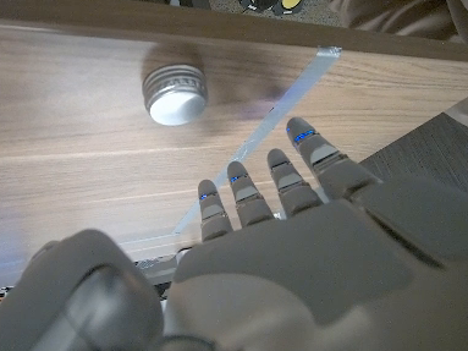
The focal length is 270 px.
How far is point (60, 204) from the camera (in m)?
0.290
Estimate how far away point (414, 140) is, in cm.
143.9
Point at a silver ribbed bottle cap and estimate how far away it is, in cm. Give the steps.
Position in the image: (174, 96)
Endpoints: (144, 101), (205, 89)
Apparent span = √((205 - 144)² + (101 - 89)²) = 62 px
True span ≈ 3.6 cm
Depth = focal length · true span / apparent span = 270 · 3.6 / 62 = 15.7 cm
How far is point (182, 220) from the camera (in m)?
0.462
